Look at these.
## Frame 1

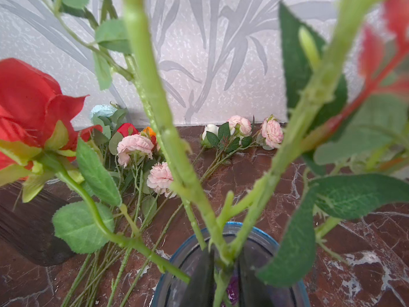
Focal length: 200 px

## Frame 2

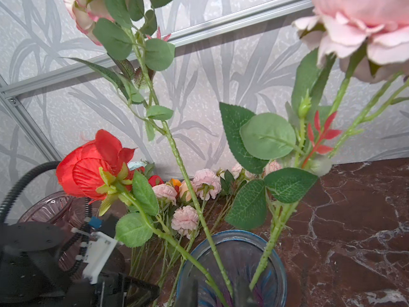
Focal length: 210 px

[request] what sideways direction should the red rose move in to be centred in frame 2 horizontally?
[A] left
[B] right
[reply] B
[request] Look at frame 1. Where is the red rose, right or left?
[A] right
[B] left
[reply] B
